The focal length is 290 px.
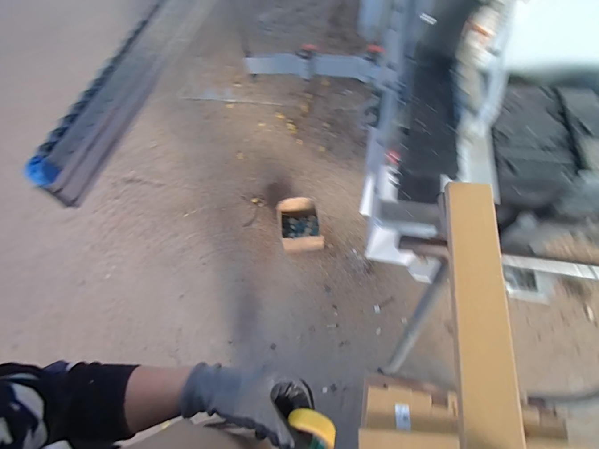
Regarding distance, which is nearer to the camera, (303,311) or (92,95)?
(92,95)

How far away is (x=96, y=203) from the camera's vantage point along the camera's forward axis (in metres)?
1.593

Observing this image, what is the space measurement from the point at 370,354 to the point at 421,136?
38.85 inches

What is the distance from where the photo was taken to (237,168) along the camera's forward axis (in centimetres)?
168.7

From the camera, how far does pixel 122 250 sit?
1.467 meters

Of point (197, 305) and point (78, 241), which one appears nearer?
point (197, 305)

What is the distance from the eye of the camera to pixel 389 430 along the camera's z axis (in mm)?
844

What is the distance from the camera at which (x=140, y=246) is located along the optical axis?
1471mm

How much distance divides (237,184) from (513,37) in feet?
4.333

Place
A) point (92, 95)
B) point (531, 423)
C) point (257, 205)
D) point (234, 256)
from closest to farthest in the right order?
point (92, 95), point (531, 423), point (234, 256), point (257, 205)

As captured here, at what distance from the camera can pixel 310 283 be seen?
1.329 meters

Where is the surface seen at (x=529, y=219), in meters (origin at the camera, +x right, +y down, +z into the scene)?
(0.444, -0.010, 0.559)

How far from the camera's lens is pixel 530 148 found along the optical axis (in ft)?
1.653

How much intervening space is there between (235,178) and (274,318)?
82.9 centimetres

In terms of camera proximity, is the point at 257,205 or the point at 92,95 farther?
the point at 257,205

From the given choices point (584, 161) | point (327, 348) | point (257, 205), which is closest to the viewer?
point (584, 161)

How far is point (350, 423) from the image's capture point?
1.077m

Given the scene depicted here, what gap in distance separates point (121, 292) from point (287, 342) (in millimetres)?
817

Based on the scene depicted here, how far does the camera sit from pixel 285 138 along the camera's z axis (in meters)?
1.770

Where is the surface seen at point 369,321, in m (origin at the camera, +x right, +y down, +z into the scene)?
(0.301, 0.418, 1.248)

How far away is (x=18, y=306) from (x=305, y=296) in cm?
134.5

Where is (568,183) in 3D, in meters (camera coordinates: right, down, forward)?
(0.437, -0.067, 0.469)

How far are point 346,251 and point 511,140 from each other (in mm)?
933
